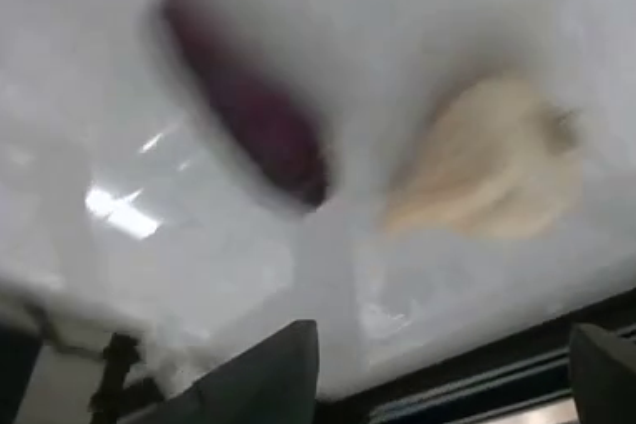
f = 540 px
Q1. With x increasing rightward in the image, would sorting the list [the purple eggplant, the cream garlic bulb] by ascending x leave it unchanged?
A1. Yes

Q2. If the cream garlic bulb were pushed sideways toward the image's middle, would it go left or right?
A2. Left

